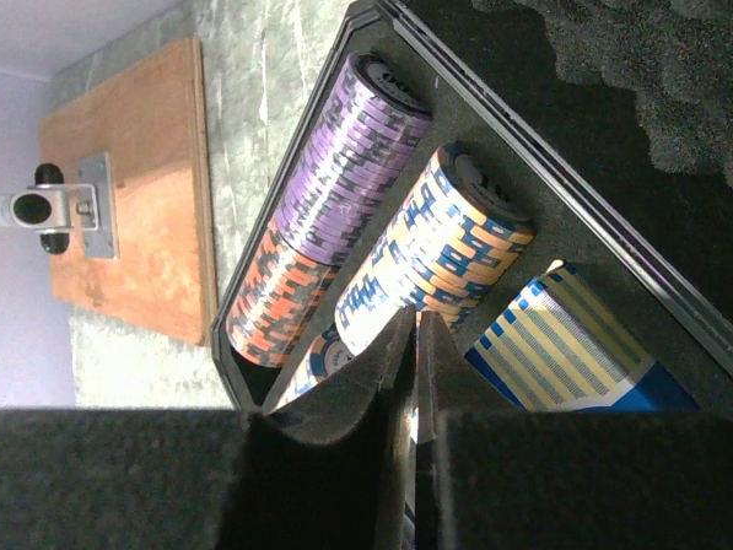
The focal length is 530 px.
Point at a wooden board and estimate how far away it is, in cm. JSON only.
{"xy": [136, 117], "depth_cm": 43.3}
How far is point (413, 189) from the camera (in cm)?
15.7
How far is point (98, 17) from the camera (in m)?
0.439
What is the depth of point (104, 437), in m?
0.032
